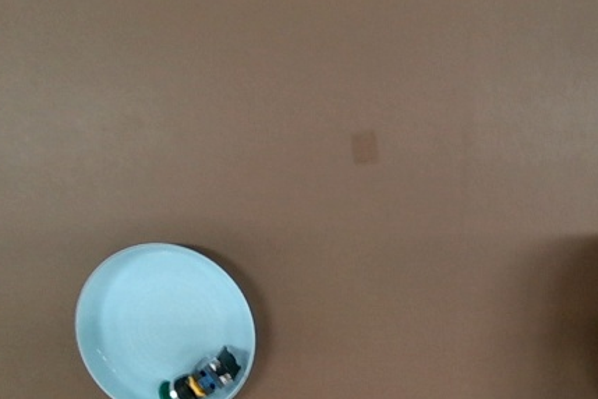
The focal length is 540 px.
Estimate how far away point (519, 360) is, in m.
0.538
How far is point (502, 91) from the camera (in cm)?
49.3
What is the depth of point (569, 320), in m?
0.527
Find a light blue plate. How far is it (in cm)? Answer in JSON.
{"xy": [158, 309], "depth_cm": 55.2}
